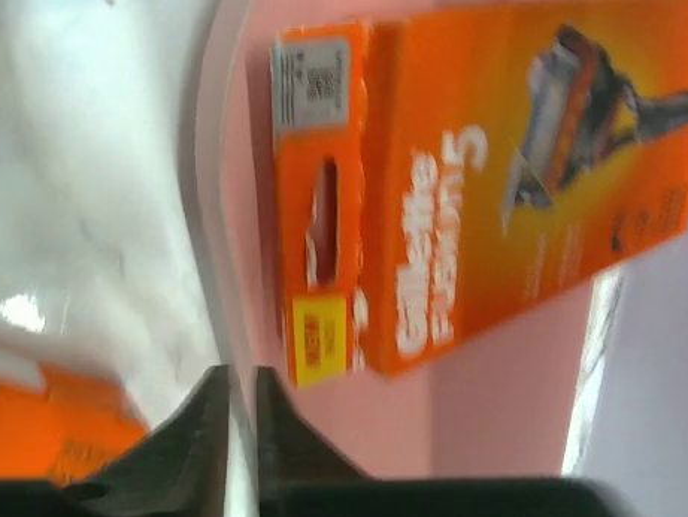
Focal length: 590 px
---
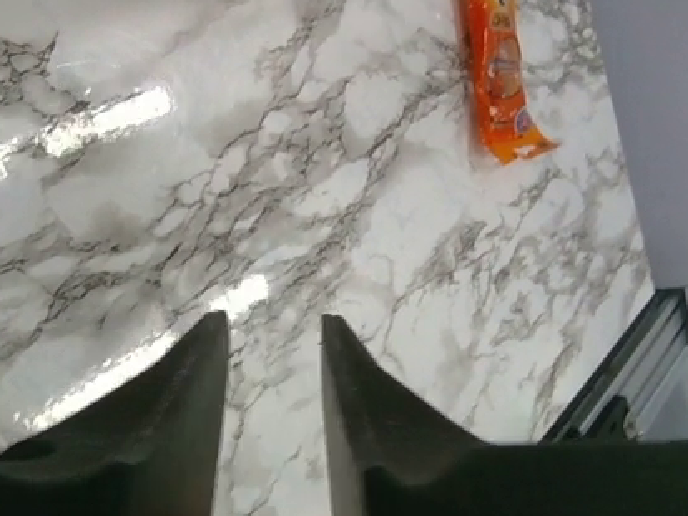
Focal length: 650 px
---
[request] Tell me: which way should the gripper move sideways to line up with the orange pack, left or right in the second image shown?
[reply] right
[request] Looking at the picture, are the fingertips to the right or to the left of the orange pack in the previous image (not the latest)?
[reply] left
